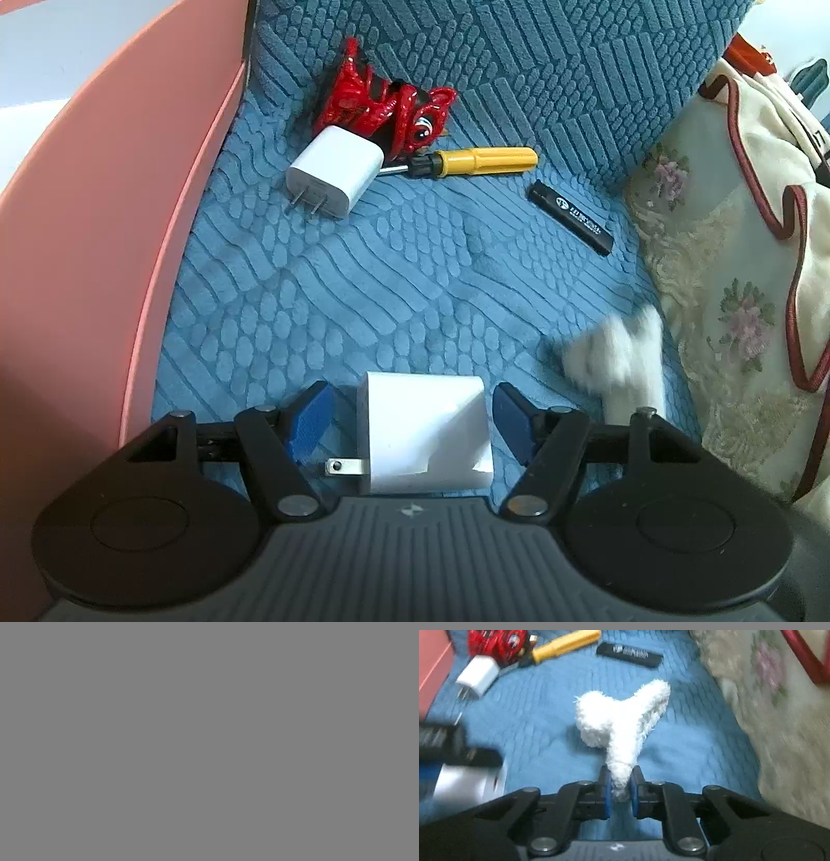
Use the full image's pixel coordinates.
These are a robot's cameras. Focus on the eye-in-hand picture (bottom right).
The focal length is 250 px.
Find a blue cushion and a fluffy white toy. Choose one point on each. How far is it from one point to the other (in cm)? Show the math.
Blue cushion: at (553, 712), depth ≈ 24.4 cm
Fluffy white toy: at (621, 722), depth ≈ 15.3 cm
Offset in the image plane ≈ 6.7 cm
Depth offset = 24.4 − 15.3 = 9.1 cm
Total distance = √(offset in the image plane² + depth offset²) = √(6.7² + 9.1²) = 11.3 cm
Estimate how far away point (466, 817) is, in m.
0.061
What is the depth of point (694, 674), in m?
0.271
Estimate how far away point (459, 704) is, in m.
0.261
